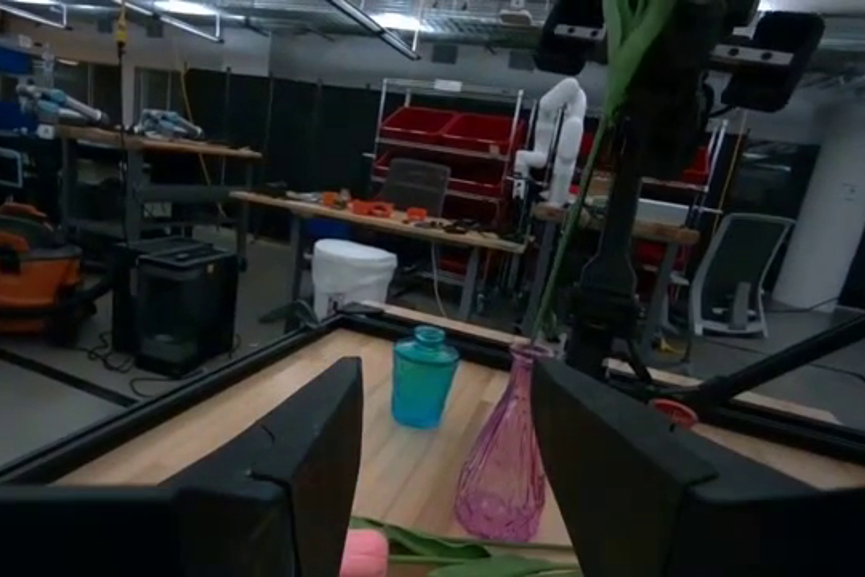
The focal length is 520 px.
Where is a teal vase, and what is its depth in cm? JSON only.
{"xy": [425, 377], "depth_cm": 52.1}
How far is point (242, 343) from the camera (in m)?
2.721
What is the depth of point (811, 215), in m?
3.984
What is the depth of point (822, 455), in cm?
60.9
